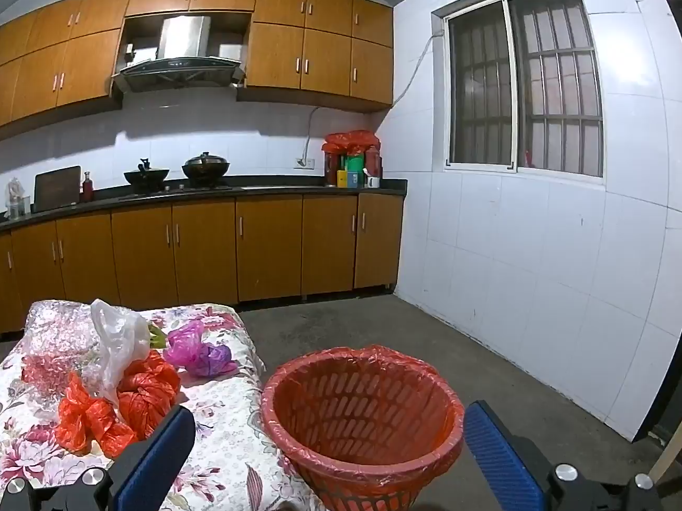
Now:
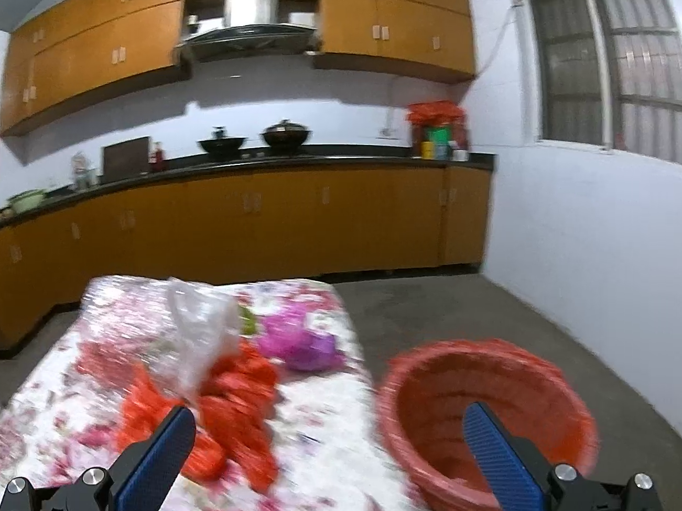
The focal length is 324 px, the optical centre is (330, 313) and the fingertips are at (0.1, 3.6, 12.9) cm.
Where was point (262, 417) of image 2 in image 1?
[166, 407]
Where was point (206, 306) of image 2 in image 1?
[122, 321]
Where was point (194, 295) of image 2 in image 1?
[113, 313]
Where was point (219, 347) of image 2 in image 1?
[132, 353]
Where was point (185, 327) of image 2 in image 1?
[106, 338]
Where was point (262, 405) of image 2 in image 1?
[166, 398]
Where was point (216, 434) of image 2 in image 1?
[130, 421]
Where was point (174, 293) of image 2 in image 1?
[98, 313]
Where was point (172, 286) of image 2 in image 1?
[96, 306]
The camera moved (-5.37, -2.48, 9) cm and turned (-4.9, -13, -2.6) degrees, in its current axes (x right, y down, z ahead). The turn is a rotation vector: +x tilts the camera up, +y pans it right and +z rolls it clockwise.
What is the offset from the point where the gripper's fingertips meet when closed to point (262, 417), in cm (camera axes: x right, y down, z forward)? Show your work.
Match in image 1: (166, 407)
Lens distortion: too large to triangulate
Estimated depth ≈ 29.0 cm
Right of the camera ≈ -6.4 cm
Down from the camera ≈ 9.8 cm
Offset = (right, down, depth) - fingertips = (-6.4, 9.8, 29.0) - (0.1, 3.6, 12.9) = (-6.5, 6.2, 16.1) cm
Is that point where the fingertips would close? no
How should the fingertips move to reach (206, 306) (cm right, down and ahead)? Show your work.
Match in image 1: (122, 321)
Lens distortion: large, but it mostly cancels out here
Corrected for the turn = (122, 321) rotated by (4.9, 13, 2.6) degrees = (214, 287)
Shift in y = 287 - 306 = -19 px
Pixels from centre = 287 - 313 = -26 px
Depth = (focal length * move down - pixels from centre * move ahead) / shift = (324 * (-2.48) - (-26) * 9) / (-19) = (-803.52 - (-234)) / (-19) = -569.52 / (-19) = 30.0 cm
Right of the camera ≈ -12.0 cm
Down from the camera ≈ -0.7 cm
Offset = (right, down, depth) - fingertips = (-12.0, -0.7, 30.0) - (0.1, 3.6, 12.9) = (-12.1, -4.3, 17.1) cm
Is that point where the fingertips would close? no
